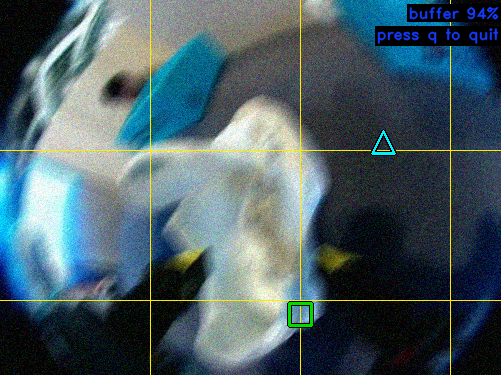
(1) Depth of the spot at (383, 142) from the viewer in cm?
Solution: 15.3 cm
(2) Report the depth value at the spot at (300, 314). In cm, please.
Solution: 9.4 cm
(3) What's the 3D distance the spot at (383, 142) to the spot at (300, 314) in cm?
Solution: 20.2 cm
